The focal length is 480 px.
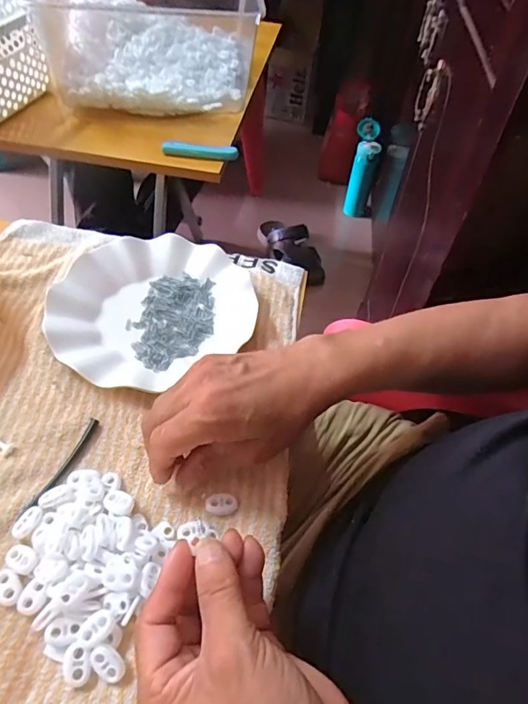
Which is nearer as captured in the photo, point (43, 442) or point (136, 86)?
point (43, 442)

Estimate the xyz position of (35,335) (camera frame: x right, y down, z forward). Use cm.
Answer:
(-20.2, -1.4, 42.0)

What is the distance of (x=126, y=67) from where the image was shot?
70.9cm

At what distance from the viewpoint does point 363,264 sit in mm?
1339

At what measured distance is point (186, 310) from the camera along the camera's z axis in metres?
0.45

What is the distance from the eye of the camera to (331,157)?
144.9 cm

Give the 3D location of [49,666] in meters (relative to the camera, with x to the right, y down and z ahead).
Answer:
(-0.125, 0.184, 0.278)

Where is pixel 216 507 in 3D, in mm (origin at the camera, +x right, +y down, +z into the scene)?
(-33, 109, 334)

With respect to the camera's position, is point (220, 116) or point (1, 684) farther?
point (220, 116)

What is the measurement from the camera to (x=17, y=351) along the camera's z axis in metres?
0.41

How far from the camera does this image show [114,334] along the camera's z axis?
42.9cm

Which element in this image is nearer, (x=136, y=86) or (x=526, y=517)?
(x=526, y=517)

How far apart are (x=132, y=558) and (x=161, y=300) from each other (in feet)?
0.77

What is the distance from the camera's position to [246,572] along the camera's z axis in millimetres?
272

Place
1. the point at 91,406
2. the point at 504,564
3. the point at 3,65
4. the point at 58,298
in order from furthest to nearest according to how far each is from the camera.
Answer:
the point at 3,65 > the point at 58,298 > the point at 91,406 > the point at 504,564

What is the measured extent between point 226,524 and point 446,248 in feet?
1.18

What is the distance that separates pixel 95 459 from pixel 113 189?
86.5 cm

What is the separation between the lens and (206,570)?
0.825 feet

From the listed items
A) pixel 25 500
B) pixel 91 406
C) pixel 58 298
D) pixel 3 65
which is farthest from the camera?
pixel 3 65

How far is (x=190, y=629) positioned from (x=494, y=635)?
0.16m

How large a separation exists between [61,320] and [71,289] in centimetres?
4.0

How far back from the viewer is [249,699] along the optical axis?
8.11 inches

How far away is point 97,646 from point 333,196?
144.1 centimetres
